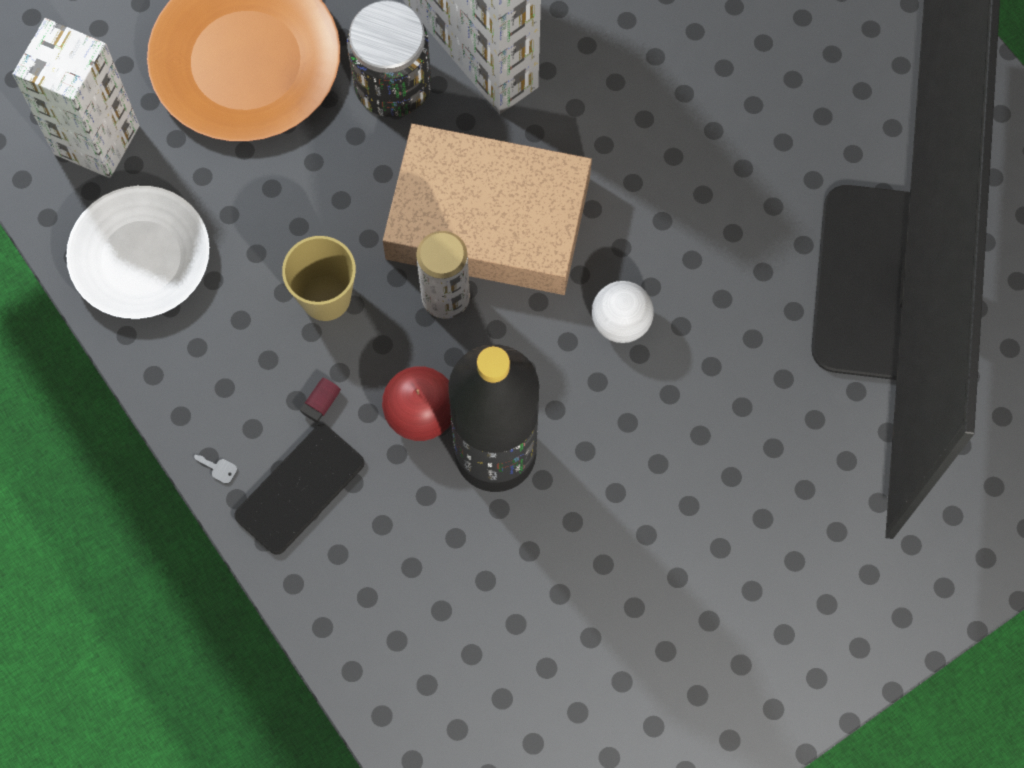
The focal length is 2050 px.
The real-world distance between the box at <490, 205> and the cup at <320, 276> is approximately 0.20 m.
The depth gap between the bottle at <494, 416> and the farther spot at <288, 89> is 0.37 m.
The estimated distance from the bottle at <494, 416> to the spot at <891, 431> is 0.50 m.
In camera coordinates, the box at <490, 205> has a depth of 2.22 m.
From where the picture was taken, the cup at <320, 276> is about 2.25 m away.
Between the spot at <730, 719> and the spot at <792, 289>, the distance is 0.48 m.
